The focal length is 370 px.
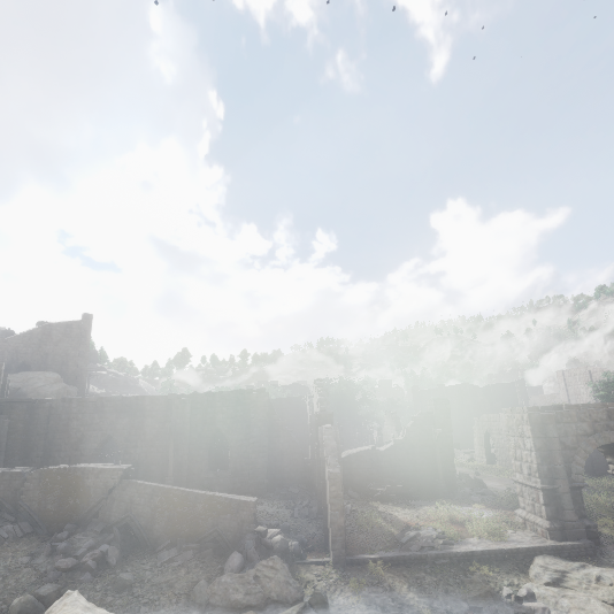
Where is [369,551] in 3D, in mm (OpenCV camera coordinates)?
(2856, 11101, 15731)

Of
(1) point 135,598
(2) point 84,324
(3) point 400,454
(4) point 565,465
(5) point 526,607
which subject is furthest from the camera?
(2) point 84,324

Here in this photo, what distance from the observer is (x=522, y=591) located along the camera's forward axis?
41.8ft

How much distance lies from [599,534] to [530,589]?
261 inches

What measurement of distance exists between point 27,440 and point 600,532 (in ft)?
114

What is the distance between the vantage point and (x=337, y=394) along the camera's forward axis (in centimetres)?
5645

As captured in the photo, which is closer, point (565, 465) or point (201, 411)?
point (565, 465)

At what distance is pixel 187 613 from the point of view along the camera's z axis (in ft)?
40.9

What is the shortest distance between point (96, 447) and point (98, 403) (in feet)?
10.2

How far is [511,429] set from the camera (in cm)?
1919

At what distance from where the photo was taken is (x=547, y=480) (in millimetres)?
16611

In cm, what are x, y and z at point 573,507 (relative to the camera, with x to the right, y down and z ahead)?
(1259, 957, 1600)

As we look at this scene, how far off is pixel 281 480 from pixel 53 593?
49.5 feet

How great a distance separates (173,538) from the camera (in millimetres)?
16276

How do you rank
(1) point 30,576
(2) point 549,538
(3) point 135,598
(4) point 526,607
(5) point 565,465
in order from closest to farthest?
(4) point 526,607 → (3) point 135,598 → (1) point 30,576 → (2) point 549,538 → (5) point 565,465

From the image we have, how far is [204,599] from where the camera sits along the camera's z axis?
1275 centimetres

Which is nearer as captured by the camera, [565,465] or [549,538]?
[549,538]

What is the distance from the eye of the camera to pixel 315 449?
20.6 m

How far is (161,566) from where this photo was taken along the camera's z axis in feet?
48.9

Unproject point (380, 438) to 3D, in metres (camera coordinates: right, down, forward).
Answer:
(7.47, 13.53, 35.92)

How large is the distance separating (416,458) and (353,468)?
4962 millimetres

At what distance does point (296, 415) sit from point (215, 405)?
11.6 m
